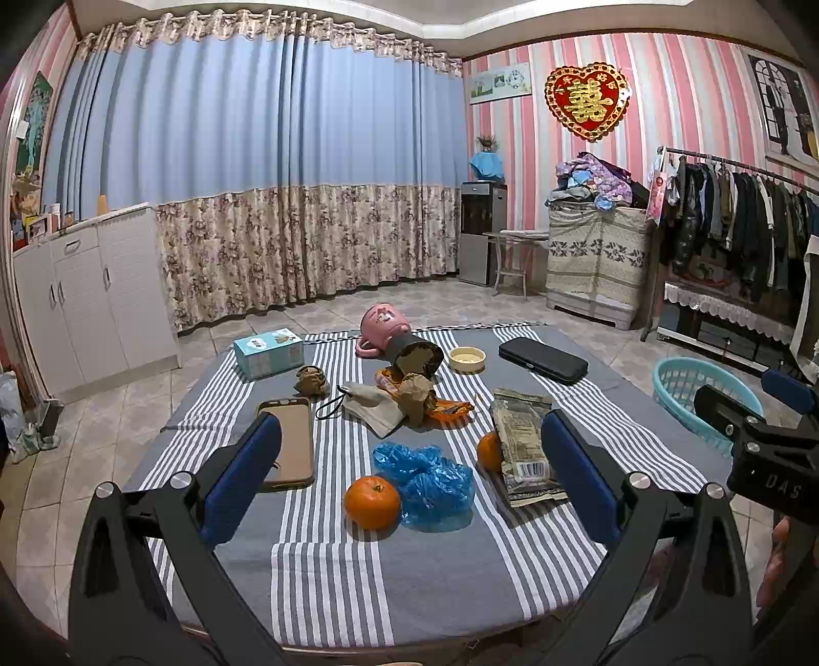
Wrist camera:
Prompt: Camera-to-small brown paper ball located at x=311, y=380 range (centimetres)?
Response: 41.6

Prompt: Of the two, the table located at x=435, y=564 and the flattened snack wrapper located at x=522, y=444, which one is farther back?
Response: flattened snack wrapper

Prompt: Measured side to side, is the small brown paper ball located at x=311, y=380 larger than 2 centimeters?
Response: yes

Prompt: depth of the tissue box located at x=269, y=354
Answer in centimetres.
Response: 47.7

Prompt: If you measured from the camera, would the orange wrapper located at x=451, y=408 or the black case located at x=543, y=360 be closer?
Response: orange wrapper

Prompt: Nearer to camera: the dark cup located at x=415, y=356, or the tipped pink jug located at x=384, y=326?
Response: dark cup

